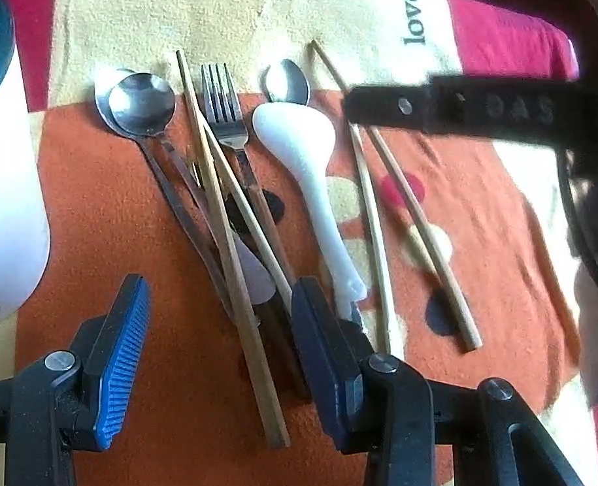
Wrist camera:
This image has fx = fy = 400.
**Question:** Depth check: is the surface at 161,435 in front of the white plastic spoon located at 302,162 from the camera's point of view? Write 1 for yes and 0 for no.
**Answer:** 1

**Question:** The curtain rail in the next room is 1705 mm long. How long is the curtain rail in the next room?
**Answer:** 1705 mm

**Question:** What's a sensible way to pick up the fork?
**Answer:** Grip it by the handle.

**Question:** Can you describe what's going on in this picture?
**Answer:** A dark gripper is poised over a loose pile of eating utensils, including chopsticks, metal spoons, a fork and a white spoon. They lie on an orange and cream cloth decorated with colored dots. Part of a white object shows at the left edge.

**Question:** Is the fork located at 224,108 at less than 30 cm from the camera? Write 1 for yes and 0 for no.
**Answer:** 1

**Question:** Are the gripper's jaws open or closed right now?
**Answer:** Open.

